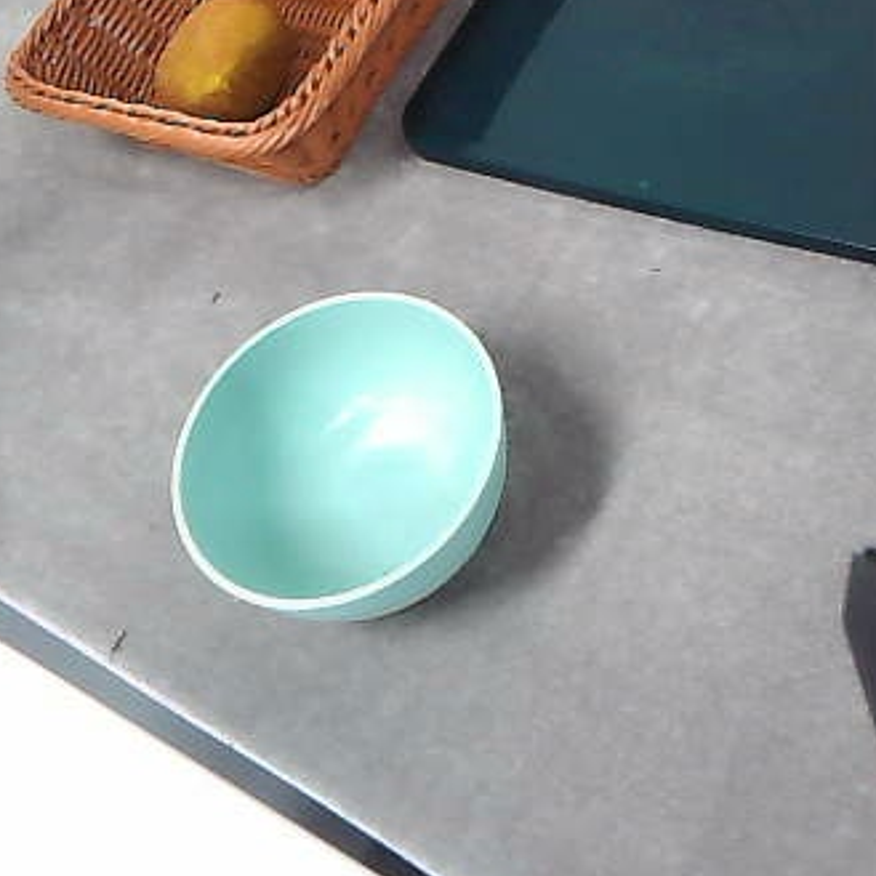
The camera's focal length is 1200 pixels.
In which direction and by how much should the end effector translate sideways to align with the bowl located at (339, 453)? Left 2.5 centimeters.
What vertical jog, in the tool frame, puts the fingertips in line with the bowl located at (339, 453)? Down 14.7 centimeters.
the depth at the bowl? 45.7 centimeters.
